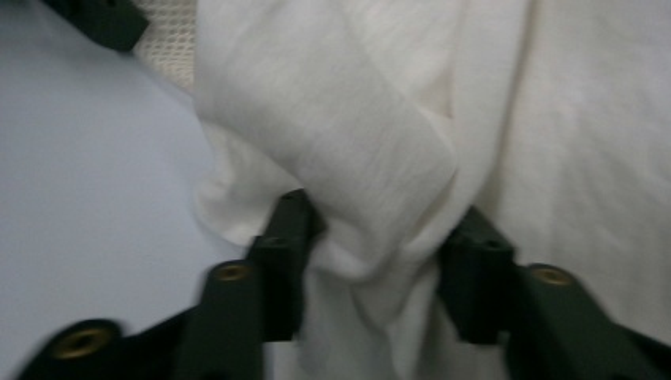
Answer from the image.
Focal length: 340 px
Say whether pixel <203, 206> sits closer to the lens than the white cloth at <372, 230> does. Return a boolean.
false

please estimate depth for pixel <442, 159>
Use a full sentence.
Pixel <442, 159> has a depth from the camera of 0.096 metres.

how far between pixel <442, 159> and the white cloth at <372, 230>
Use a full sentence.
Pixel <442, 159> and the white cloth at <372, 230> are 0.029 metres apart.

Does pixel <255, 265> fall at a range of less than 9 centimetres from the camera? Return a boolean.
true

